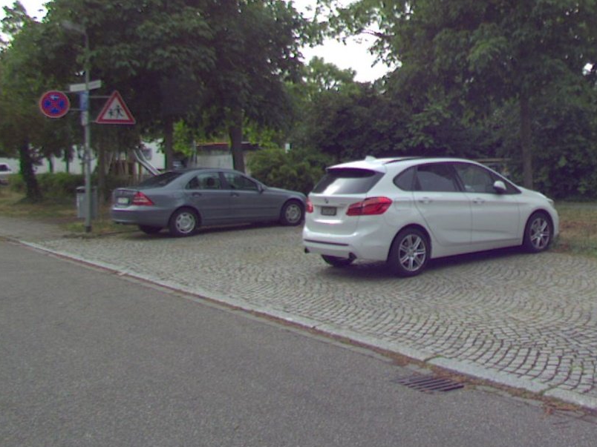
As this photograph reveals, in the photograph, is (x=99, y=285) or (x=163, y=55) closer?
(x=99, y=285)

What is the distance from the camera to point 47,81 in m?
19.1

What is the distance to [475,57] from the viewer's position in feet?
40.3

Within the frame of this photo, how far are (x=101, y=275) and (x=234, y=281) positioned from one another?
2490mm

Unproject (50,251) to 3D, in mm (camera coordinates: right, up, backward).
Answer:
(-4581, -482, -15463)

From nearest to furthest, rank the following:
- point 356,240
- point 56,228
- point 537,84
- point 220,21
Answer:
1. point 356,240
2. point 537,84
3. point 220,21
4. point 56,228

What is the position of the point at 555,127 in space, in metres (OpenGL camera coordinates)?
(7.60, 2.74, -21.04)

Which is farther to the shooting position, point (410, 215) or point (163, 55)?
point (163, 55)

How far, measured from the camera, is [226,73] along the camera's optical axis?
718 inches

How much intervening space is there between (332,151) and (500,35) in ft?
55.2

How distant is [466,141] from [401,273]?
1864 centimetres

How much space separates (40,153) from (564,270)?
22305 mm

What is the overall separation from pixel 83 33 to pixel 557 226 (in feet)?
38.2

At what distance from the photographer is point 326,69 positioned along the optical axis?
6913 centimetres

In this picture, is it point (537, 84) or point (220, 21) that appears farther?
point (220, 21)

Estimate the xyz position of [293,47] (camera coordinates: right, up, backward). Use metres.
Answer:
(-0.11, 4.47, -19.51)

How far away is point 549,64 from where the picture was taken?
12.5 meters

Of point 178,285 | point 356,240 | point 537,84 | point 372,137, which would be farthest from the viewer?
point 372,137

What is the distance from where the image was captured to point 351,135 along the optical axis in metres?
29.4

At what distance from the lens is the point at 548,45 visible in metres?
13.0

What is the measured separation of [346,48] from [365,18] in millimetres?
3776

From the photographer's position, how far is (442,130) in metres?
26.5

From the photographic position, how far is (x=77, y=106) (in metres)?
20.6
